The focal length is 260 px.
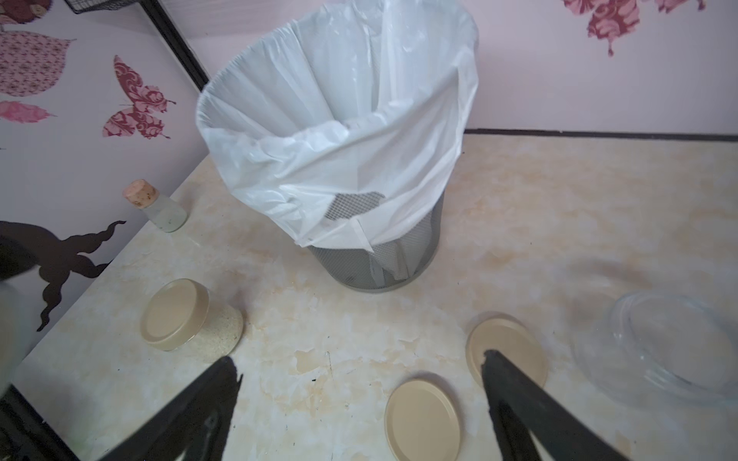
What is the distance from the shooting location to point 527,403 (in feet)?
0.233

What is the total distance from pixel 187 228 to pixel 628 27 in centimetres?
89.4

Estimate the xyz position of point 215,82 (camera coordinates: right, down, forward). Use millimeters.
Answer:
(-156, -140, 279)

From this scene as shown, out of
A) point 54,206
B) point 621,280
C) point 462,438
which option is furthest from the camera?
point 54,206

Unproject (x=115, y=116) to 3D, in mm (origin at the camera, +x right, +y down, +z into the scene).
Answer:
(-572, -231, 605)

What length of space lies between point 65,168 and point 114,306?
0.982 feet

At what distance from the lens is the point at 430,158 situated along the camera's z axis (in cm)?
21.4

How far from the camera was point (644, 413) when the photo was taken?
26.4 centimetres

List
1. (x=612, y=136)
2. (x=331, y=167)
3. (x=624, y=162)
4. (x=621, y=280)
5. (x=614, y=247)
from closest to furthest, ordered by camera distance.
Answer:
1. (x=331, y=167)
2. (x=621, y=280)
3. (x=614, y=247)
4. (x=624, y=162)
5. (x=612, y=136)

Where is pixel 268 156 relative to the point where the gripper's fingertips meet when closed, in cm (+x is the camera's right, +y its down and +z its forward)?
(-6.1, -9.1, 7.6)

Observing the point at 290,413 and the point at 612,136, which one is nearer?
the point at 290,413

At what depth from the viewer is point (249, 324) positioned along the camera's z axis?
0.421 metres

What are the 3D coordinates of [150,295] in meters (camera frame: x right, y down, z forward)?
(-0.410, 0.135, 0.506)

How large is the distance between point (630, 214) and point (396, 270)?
14.09 inches

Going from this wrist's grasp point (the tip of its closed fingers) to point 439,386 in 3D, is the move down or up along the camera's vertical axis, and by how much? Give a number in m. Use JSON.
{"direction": "down", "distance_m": 0.137}

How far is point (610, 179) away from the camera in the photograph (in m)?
0.419

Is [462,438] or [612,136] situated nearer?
[462,438]

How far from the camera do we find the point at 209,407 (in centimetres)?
8.0

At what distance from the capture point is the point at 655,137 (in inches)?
17.93

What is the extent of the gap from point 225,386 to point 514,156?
1.826ft

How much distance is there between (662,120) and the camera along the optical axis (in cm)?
46.8

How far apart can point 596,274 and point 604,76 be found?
347mm

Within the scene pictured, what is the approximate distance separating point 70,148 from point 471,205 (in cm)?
82.5

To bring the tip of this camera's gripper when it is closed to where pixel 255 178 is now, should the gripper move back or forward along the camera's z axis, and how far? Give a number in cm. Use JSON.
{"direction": "forward", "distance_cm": 10.0}

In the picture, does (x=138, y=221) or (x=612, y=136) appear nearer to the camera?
(x=612, y=136)

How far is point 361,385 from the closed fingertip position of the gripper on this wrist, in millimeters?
282

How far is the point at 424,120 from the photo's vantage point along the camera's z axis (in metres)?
0.191
